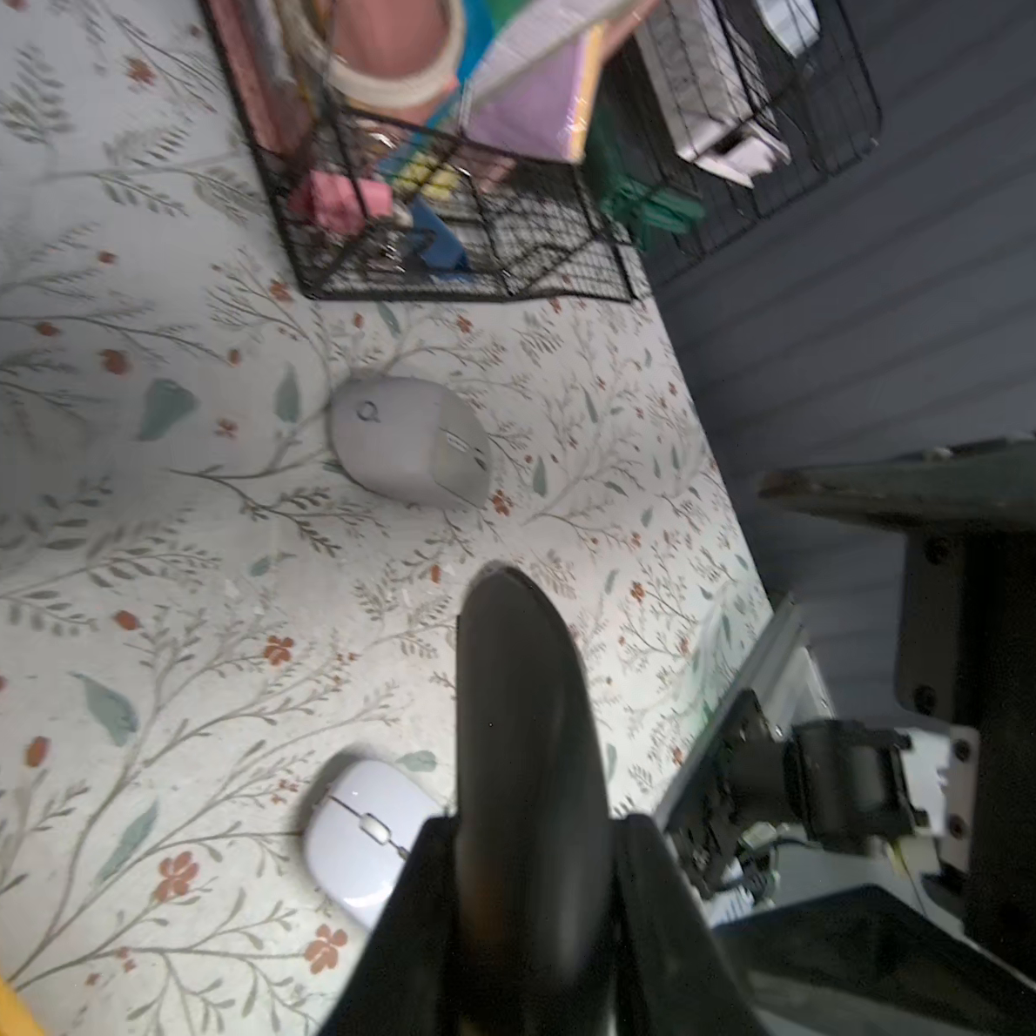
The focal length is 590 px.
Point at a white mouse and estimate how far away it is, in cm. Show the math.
Pixel: (407, 432)
Edges: (330, 430), (488, 450)
Size in pixels = sqrt((488 - 330)**2 + (450 - 430)**2) = 159 px
Real size ~ 9.4 cm
Distance from the camera = focal length * real size / size in pixels = 590 * 9.4 / 159 = 34.9 cm
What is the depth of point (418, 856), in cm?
7.8
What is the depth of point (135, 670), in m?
0.230
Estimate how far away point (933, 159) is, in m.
0.571
